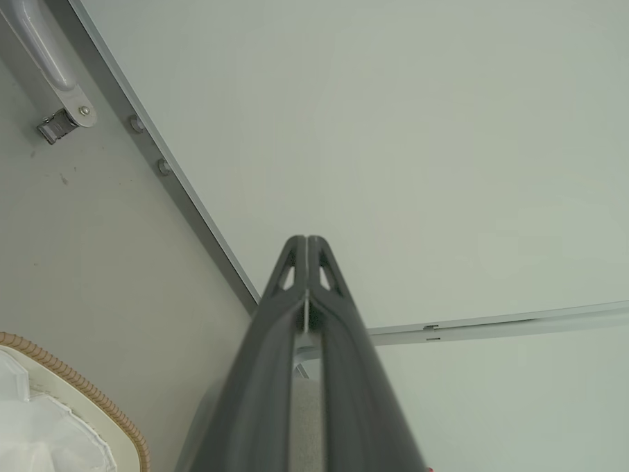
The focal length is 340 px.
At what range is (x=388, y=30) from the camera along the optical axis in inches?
18.40

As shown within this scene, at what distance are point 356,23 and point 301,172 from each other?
25.3 centimetres

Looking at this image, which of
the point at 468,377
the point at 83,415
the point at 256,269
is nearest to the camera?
the point at 83,415

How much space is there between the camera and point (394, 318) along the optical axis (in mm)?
836

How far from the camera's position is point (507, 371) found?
0.90 m

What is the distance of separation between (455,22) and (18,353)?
628 millimetres

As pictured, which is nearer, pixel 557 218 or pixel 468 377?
pixel 557 218

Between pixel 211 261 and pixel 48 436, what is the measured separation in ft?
1.64

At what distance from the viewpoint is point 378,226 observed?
677 millimetres

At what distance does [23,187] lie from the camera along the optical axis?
1.450 feet

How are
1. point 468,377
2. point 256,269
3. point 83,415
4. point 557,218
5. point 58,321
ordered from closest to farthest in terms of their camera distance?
1. point 83,415
2. point 58,321
3. point 557,218
4. point 256,269
5. point 468,377

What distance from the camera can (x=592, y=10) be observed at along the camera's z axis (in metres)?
0.41

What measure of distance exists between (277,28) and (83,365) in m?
0.57

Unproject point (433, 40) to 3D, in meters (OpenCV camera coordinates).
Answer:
(0.165, -0.272, 0.466)

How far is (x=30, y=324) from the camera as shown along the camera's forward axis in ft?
1.38

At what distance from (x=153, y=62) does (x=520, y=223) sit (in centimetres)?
69.8

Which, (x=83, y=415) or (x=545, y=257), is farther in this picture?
(x=545, y=257)

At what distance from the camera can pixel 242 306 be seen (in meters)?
0.92

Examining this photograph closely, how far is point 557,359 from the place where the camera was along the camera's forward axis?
0.84 m

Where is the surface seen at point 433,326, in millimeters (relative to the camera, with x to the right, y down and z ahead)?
(290, 220, 839)

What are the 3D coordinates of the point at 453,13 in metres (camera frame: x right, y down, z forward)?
(0.186, -0.296, 0.443)

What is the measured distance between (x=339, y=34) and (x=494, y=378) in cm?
92.0

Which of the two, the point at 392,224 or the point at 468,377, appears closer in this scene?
the point at 392,224
